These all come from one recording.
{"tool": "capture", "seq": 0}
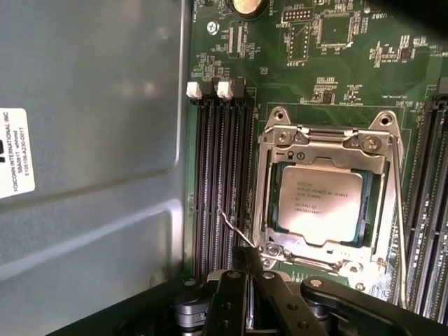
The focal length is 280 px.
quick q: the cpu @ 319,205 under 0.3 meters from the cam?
Yes
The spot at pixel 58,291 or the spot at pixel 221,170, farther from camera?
spot at pixel 221,170
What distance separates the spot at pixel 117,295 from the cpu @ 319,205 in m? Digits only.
0.125
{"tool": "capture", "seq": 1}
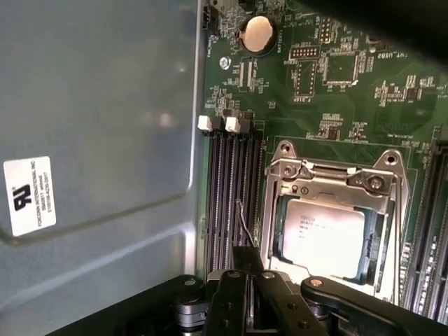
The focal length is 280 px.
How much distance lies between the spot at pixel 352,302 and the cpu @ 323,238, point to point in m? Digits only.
0.060
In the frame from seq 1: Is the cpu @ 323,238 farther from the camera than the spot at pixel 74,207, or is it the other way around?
cpu @ 323,238
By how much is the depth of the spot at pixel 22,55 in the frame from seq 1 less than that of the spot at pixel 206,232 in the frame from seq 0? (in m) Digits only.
0.093
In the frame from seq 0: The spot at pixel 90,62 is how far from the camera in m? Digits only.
0.118
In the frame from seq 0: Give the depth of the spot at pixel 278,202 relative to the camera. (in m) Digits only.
0.164
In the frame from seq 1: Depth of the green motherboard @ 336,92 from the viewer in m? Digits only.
0.149
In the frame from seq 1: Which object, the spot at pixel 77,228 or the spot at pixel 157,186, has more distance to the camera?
spot at pixel 157,186
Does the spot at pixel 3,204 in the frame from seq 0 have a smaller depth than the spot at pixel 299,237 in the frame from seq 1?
Yes
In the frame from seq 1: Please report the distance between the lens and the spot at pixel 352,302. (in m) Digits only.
0.095
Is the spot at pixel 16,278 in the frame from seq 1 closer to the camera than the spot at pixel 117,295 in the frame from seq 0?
Yes
